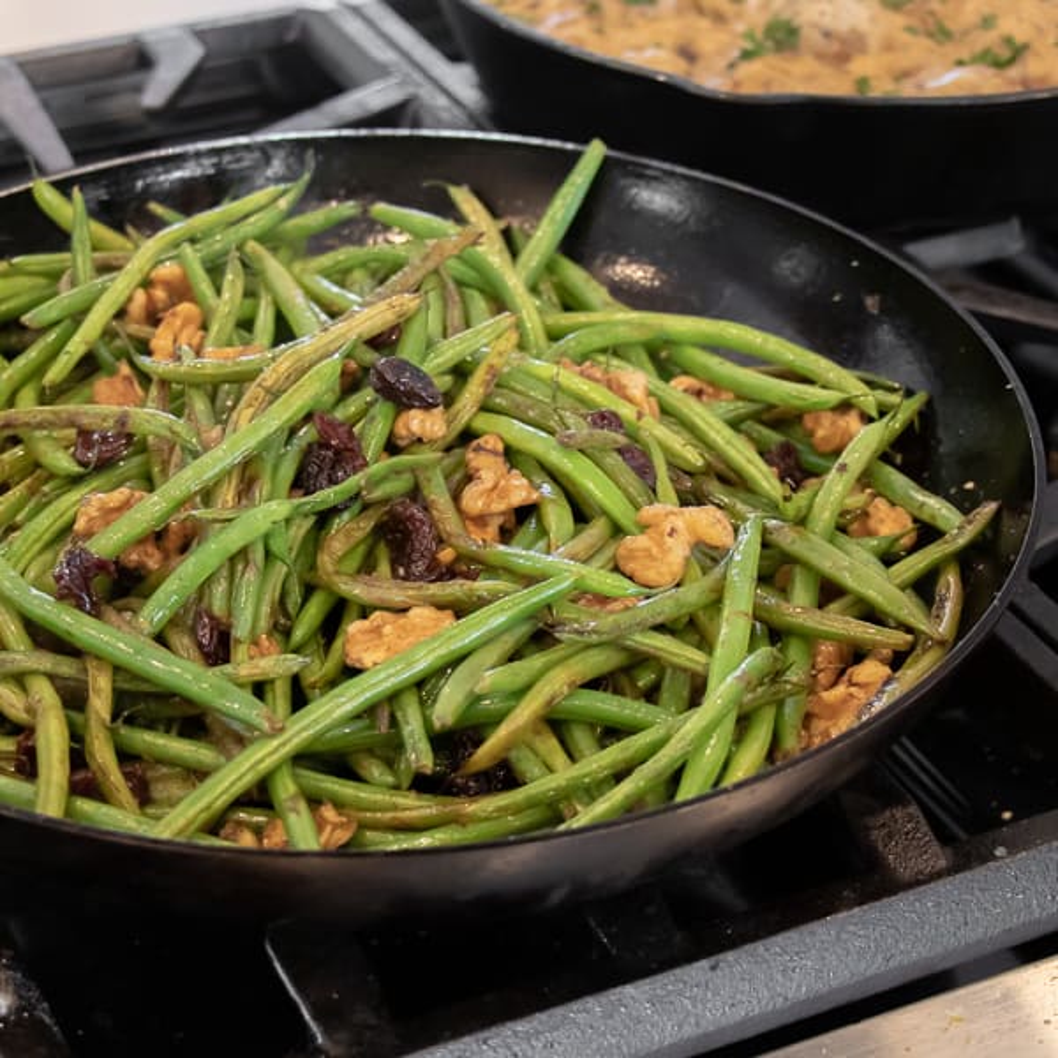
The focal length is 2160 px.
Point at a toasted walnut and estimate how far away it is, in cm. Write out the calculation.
Position in the image: (670, 542)
Endpoints: (619, 568), (725, 515)
Size in the image = √((725 - 619)² + (568 - 515)²) = 119 px
True size ≈ 3.0 cm
Depth = focal length × true size / size in the image = 2160 × 3.0 / 119 = 54.5 cm
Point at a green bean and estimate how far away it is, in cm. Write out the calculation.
Position in the image: (353, 704)
Endpoints: (156, 827), (565, 577)
Size in the image = √((565 - 156)² + (827 - 577)²) = 479 px
True size ≈ 11.2 cm
Depth = focal length × true size / size in the image = 2160 × 11.2 / 479 = 50.5 cm
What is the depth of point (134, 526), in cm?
53.1
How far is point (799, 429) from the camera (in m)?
0.62
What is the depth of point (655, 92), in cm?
71.1
